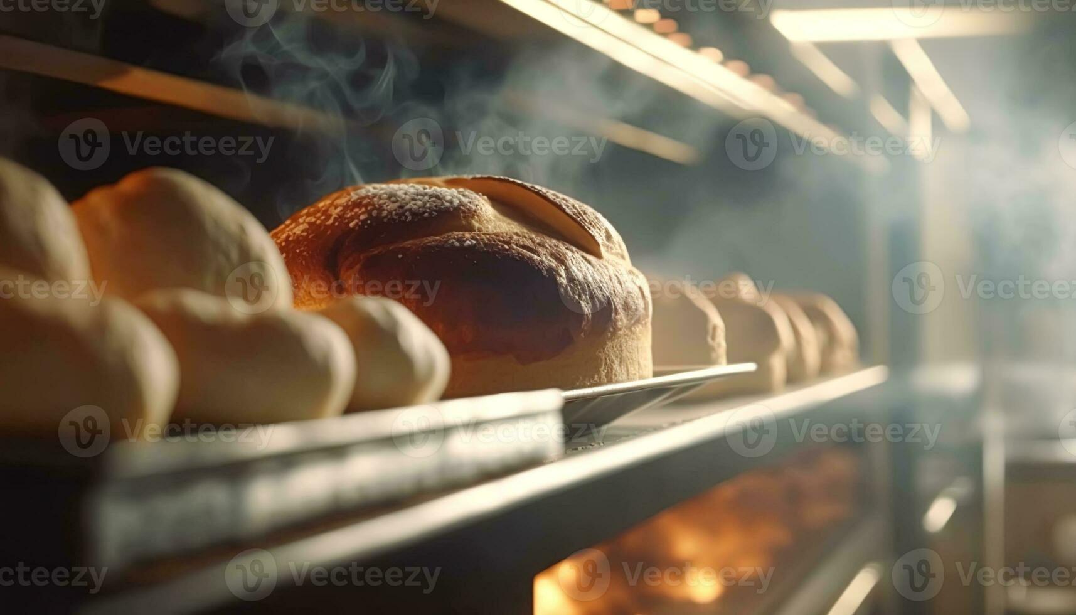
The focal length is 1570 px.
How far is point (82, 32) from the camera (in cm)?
108.5
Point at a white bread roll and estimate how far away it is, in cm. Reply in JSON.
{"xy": [180, 241], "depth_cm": 73.6}
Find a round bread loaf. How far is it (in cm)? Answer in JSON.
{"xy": [482, 277], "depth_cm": 91.7}
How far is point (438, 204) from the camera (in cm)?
95.4
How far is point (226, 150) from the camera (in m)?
1.23
